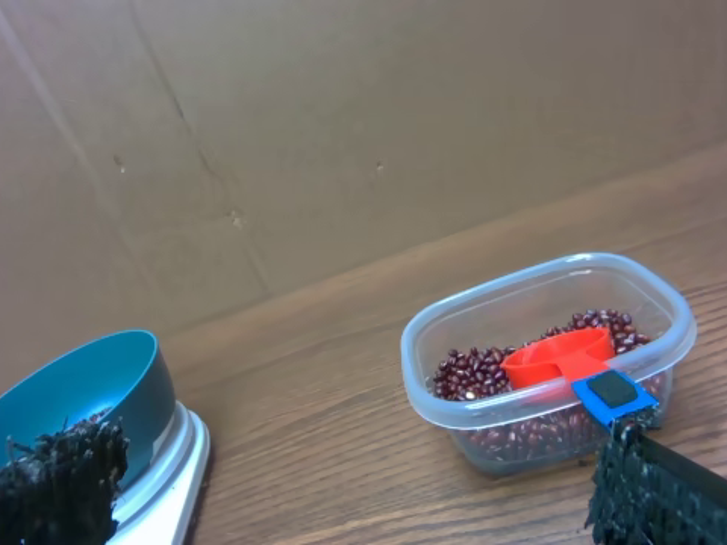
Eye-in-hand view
Q1. How much should the claw move across and up or down to aim at the scale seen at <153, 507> in mm?
A1. Left: 148 mm, down: 221 mm.

Q2. Does reaching the red plastic scoop mean moving the hand left or right?
A2. Right.

Q3. Left or right: where is the container seen at <524, 429> relative to the jaws?
A3. Right.

